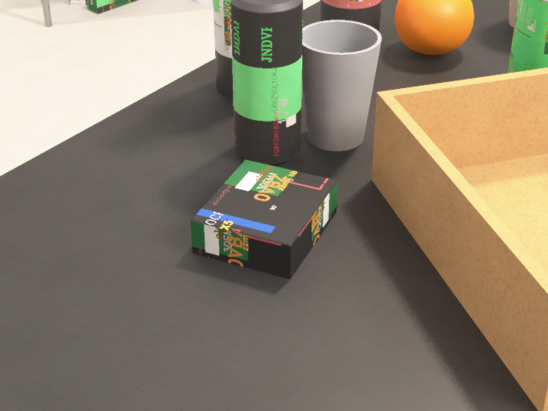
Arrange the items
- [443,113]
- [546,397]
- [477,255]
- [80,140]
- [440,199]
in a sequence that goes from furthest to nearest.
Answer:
1. [80,140]
2. [443,113]
3. [440,199]
4. [477,255]
5. [546,397]

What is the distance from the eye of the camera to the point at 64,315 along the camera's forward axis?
0.624 m

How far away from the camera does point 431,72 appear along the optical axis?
3.000 feet

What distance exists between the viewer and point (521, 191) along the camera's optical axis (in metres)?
0.739

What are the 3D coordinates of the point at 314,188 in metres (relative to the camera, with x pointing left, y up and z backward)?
(-0.029, 0.012, -0.695)

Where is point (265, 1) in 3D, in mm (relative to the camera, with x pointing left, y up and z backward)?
(6, 147, -707)

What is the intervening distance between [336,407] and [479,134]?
0.940 feet

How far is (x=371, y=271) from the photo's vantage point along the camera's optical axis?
66.2cm

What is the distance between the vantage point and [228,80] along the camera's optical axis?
86.2cm

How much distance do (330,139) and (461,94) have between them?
0.115 meters

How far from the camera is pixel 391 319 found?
62.0cm

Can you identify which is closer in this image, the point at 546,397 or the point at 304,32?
the point at 546,397

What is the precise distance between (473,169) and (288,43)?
17.6 cm

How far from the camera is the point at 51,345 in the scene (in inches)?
23.66

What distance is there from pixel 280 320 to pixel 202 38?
6.698 feet

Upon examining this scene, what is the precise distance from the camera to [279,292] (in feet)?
2.111

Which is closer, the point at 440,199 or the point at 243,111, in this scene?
the point at 440,199
